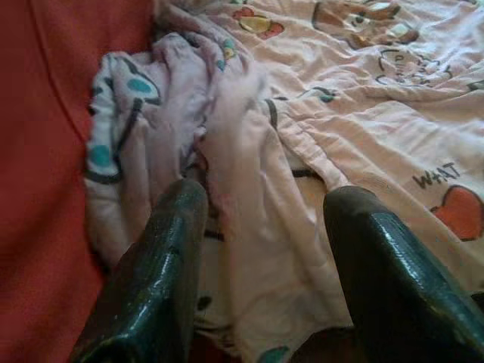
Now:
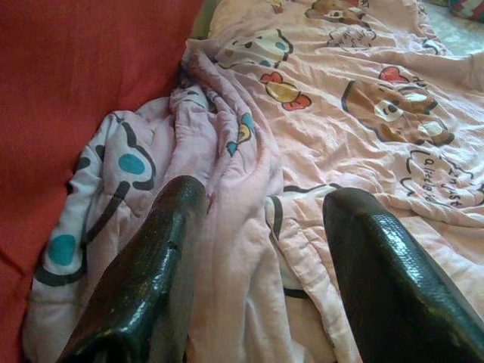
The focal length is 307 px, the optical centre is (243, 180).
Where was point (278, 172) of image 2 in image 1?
[266, 83]
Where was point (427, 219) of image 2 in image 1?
[403, 101]
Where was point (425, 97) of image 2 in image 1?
[388, 4]
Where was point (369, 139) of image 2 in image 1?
[342, 49]
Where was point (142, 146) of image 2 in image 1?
[143, 72]
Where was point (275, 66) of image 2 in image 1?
[244, 3]
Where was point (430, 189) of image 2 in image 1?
[403, 81]
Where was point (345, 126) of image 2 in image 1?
[318, 42]
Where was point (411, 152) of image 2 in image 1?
[382, 52]
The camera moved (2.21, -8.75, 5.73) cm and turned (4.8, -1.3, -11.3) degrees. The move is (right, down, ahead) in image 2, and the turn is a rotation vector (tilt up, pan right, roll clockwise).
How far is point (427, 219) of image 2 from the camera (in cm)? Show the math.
Same point in image 1: (403, 101)
Lens distortion: small
Corrected for the turn = (403, 101) rotated by (-4.8, 1.3, 11.3) degrees = (420, 160)
Parallax in y = 160 − 219 = -59 px
Pixels from centre = 160 − 180 = -20 px
Depth = (focal length × move down − pixels from centre × move ahead) ÷ parallax = (307 × (-8.75) − (-20) × 5.73) ÷ (-59) = (-2686.25 − (-114.6)) ÷ (-59) = -2571.65 ÷ (-59) = 43.6 cm
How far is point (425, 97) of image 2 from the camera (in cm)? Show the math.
Same point in image 1: (388, 4)
Lens distortion: small
Corrected for the turn = (388, 4) rotated by (-4.8, 1.3, 11.3) degrees = (419, 66)
Parallax in y = 66 − 97 = -31 px
Pixels from centre = 66 − 180 = -114 px
Depth = (focal length × move down − pixels from centre × move ahead) ÷ parallax = (307 × (-8.75) − (-114) × 5.73) ÷ (-31) = (-2686.25 − (-653.22)) ÷ (-31) = -2033.03 ÷ (-31) = 65.6 cm
